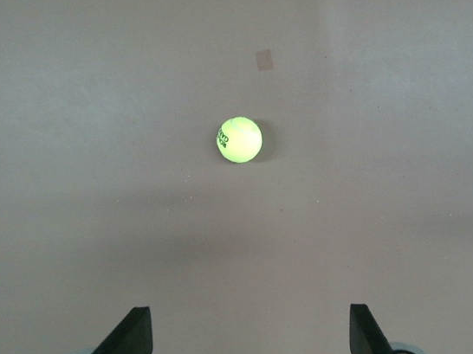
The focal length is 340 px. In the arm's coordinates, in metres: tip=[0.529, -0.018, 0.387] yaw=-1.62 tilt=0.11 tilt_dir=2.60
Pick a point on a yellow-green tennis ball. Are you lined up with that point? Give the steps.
Yellow-green tennis ball: pixel (239, 135)
Where the gripper would land: (280, 178)
Gap right in the image ≈ -0.056 m
Gap up in the image ≈ 0.073 m
Image right, in the arm's axes = (cos(yaw), sin(yaw)) = (cos(-1.62), sin(-1.62)) = (-0.049, -0.999)
Image up, in the arm's axes = (-sin(yaw), cos(yaw)) = (0.999, -0.049)
Move = gap right · image right + gap up · image up = -0.056 · (-0.049, -0.999) + 0.073 · (0.999, -0.049) = (0.076, 0.052) m
New position = tip + move = (0.529, -0.018) + (0.076, 0.052) = (0.605, 0.034) m
Length of the move = √(0.076² + 0.052²) = 0.092 m
Lined up (within 0.02 m)? 0.092 ≥ 0.02, so no
